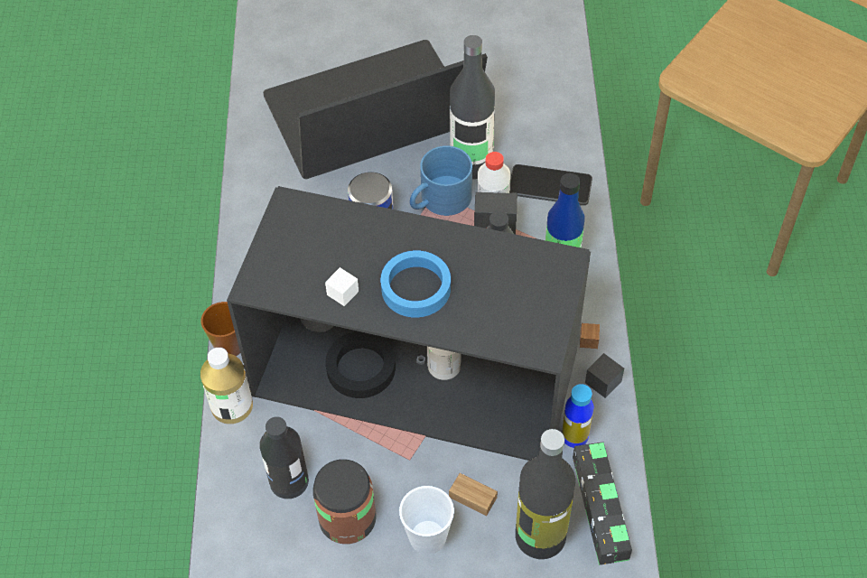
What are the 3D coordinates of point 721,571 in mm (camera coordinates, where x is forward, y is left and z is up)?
(2874, -635, -623)

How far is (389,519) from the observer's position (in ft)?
6.389

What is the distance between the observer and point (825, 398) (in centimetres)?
311.6

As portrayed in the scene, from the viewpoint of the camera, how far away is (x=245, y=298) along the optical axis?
1.847 metres

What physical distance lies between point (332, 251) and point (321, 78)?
0.654 m

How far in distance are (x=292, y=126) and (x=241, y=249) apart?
0.912 feet

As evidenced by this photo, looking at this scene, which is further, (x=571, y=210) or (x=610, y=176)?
(x=610, y=176)

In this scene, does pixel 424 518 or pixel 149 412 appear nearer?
pixel 424 518

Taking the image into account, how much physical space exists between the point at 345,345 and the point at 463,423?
230 millimetres

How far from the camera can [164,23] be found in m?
3.875

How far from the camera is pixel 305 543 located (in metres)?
1.928

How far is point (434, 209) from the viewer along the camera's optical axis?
7.415 feet

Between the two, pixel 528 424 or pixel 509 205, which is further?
pixel 509 205

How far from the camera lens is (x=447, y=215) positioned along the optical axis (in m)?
2.267

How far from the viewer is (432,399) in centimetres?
205.6

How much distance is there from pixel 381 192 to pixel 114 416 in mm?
1263

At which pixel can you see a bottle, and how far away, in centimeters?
(545, 499), 175.1 centimeters

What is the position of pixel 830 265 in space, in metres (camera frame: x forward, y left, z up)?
(3.336, -1.016, 0.059)
